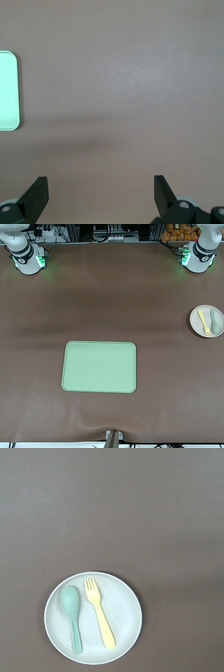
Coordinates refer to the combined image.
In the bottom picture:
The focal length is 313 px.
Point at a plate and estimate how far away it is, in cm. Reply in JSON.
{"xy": [126, 606], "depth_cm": 65.1}
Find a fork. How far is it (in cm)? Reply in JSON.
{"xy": [99, 616], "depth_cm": 65.1}
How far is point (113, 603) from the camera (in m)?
0.651
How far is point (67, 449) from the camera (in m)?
0.587
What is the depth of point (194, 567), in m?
0.638
